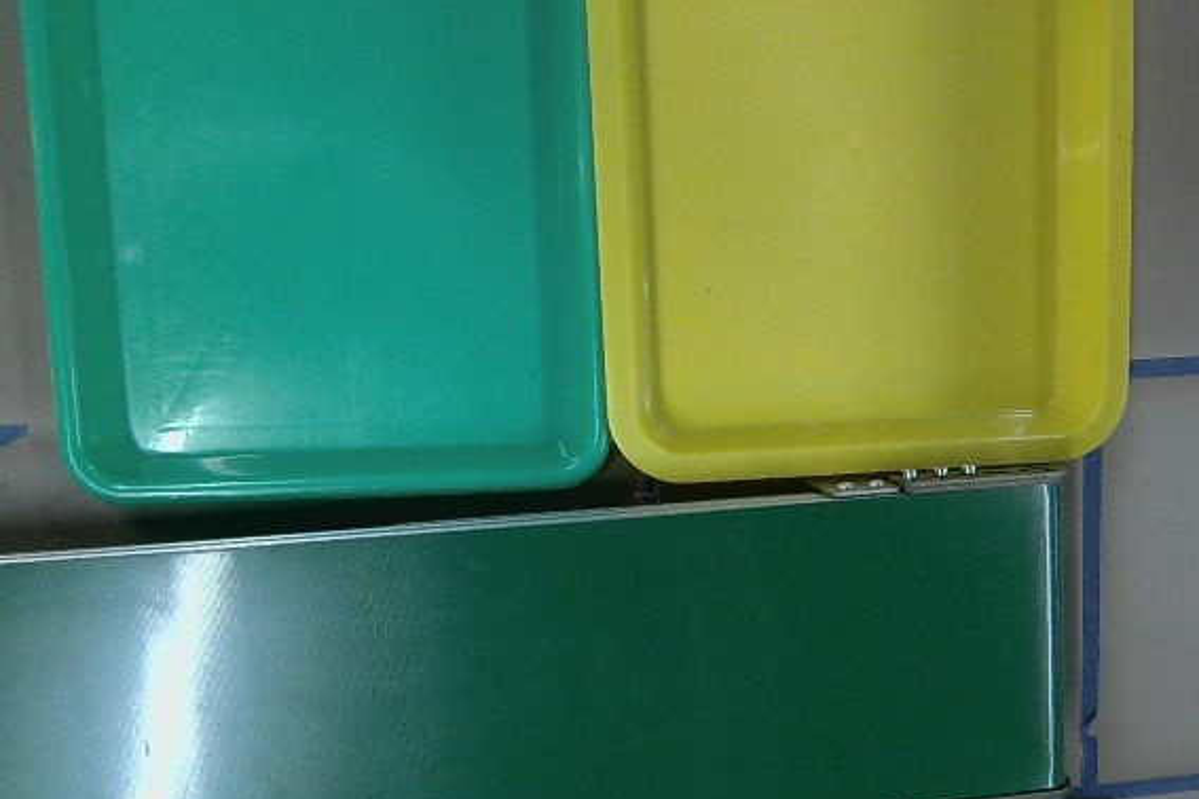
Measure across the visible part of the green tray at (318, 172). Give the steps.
Physical span ≈ 24.7 cm
Opposite edges: (43, 238), (592, 208)
Span in pixels = √((592 − 43)² + (238 − 208)²) = 550 px
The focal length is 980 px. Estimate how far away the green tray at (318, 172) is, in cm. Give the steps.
Distance from the camera = focal length × physical span / span in pixels = 980 × 24.7 / 550 = 44.0 cm
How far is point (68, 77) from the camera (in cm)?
43.9
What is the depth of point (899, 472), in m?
0.488
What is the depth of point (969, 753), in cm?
46.3
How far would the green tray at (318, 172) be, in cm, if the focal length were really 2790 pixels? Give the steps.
Distance from the camera = focal length × physical span / span in pixels = 2790 × 24.7 / 550 = 125.3 cm
